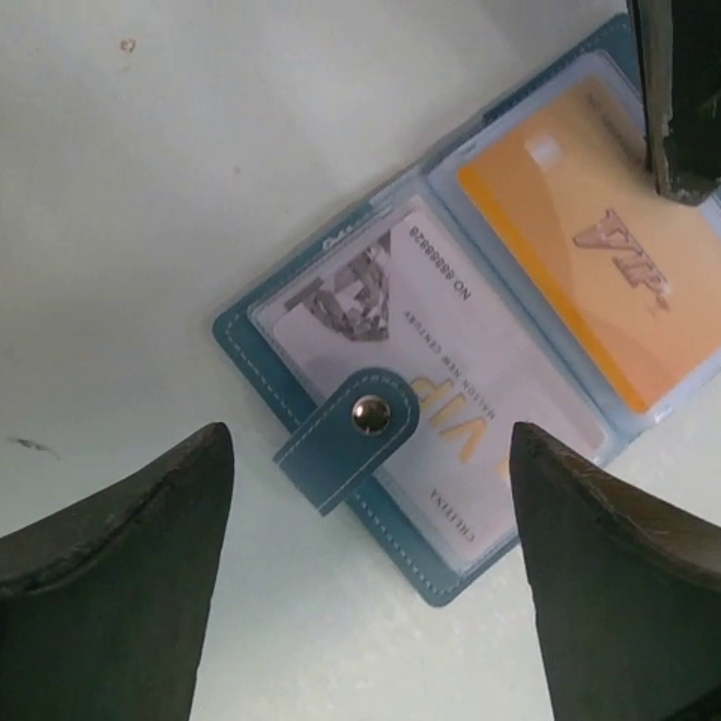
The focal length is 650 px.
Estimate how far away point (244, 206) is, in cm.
18.6
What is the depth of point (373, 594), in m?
0.188
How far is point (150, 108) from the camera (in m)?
0.183
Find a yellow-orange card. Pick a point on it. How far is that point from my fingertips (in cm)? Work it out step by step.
Where the fingertips would meet: at (370, 440), depth ≈ 14.9 cm
Yellow-orange card: at (651, 289), depth ≈ 18.3 cm
Forward = object depth − fingertip depth = 18.3 − 14.9 = 3.4 cm
Right of the fingertips ≈ 7.9 cm
Down from the fingertips ≈ -3.9 cm
Distance = √(forward² + right² + down²) = √(3.4² + 7.9² + (-3.9)²) = 9.4 cm
